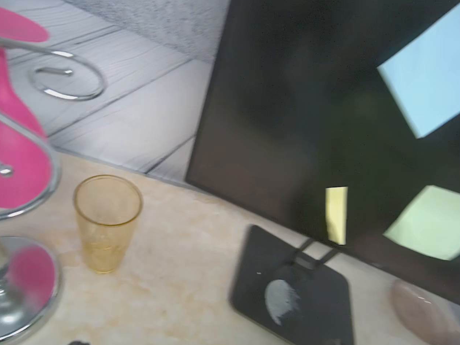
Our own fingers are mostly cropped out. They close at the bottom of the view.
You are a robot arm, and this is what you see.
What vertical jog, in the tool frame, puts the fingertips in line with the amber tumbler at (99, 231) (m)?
The up/down offset of the amber tumbler at (99, 231) from the tool axis, in the gripper frame, is 0.071 m down.
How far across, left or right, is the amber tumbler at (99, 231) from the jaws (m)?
Approximately 0.115 m left.
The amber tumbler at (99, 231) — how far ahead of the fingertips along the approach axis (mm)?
184 mm ahead.
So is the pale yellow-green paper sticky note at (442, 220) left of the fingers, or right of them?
The pale yellow-green paper sticky note at (442, 220)? right.
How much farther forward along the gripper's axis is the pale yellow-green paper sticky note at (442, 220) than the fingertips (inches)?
I'd say 6.8 in.
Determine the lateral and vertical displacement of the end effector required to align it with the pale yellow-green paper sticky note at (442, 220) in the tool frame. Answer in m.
It's 0.273 m right and 0.049 m down in the gripper's frame.
